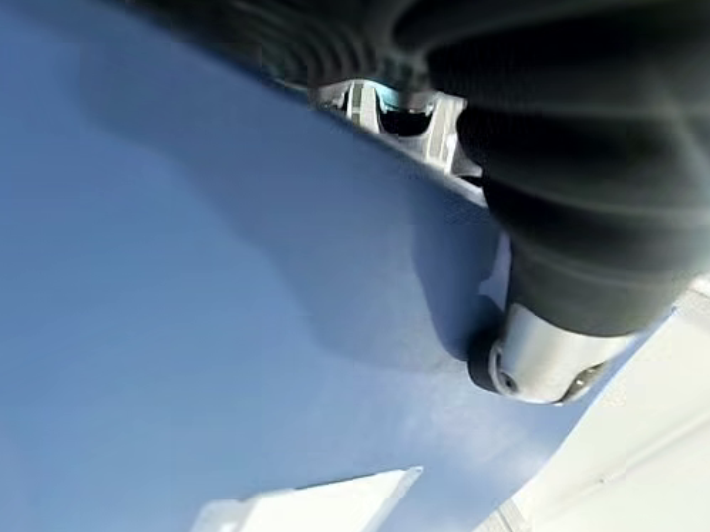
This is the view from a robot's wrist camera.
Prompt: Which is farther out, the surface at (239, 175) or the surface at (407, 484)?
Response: Looks like the surface at (407, 484).

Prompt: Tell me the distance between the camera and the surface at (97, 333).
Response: Approximately 7.6 centimetres.

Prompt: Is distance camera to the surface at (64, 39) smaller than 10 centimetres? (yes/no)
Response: yes

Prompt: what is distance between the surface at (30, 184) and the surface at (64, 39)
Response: ~2.0 centimetres

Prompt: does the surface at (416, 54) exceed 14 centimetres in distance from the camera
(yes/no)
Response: no

